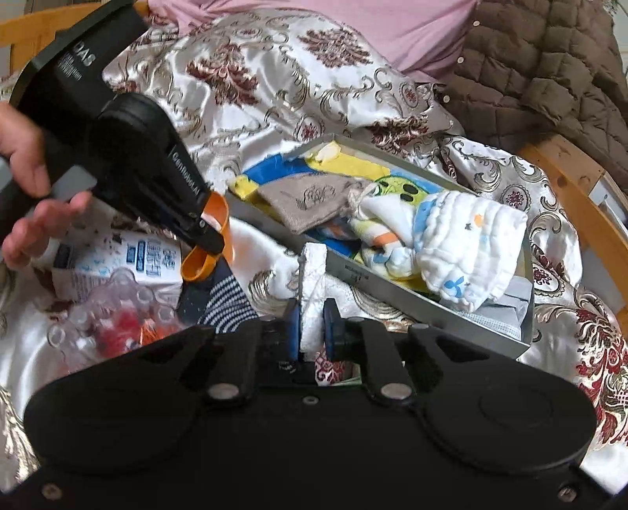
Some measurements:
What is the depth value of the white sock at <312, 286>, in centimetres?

Looks like 13.4cm.

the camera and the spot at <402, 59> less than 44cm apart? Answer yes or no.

no

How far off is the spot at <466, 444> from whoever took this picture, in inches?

I'd estimate 1.5in.

